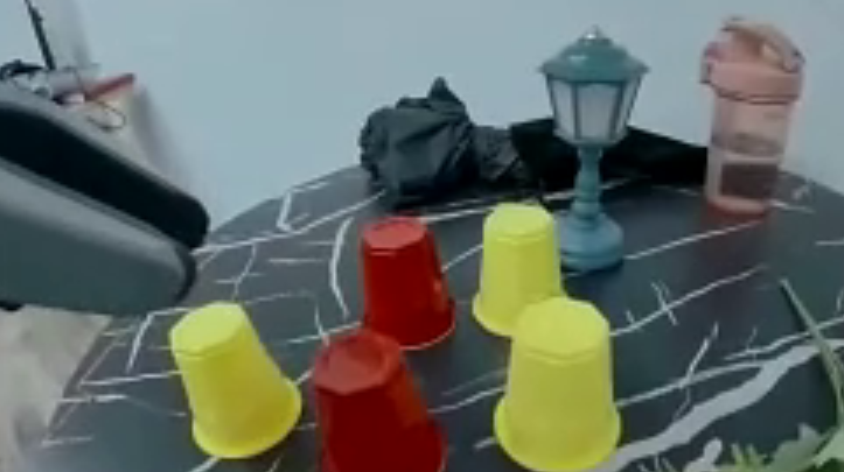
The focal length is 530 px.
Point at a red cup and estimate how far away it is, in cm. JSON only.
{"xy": [376, 417], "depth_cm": 25.0}
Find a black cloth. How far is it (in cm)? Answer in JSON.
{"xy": [439, 134], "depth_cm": 58.5}
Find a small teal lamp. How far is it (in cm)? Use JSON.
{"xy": [593, 141], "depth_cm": 39.1}
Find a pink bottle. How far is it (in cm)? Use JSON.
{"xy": [754, 120], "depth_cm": 44.9}
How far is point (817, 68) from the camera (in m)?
0.52
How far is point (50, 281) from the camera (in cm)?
12.5
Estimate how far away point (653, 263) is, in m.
0.44
